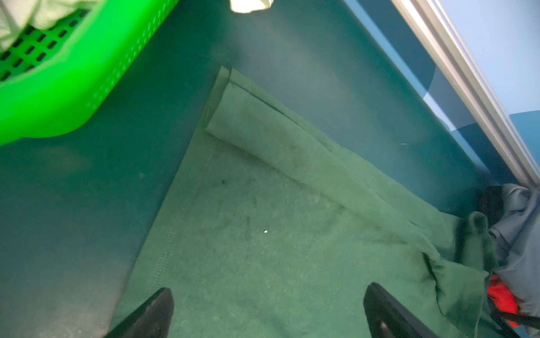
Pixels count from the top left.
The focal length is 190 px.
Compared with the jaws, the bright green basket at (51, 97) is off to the left.
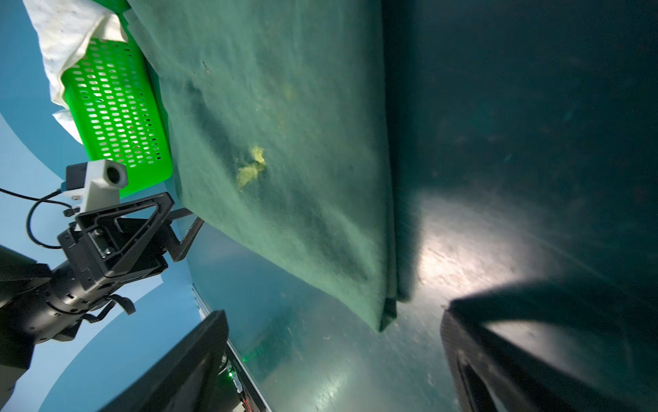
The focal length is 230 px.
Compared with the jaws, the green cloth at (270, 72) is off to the left.
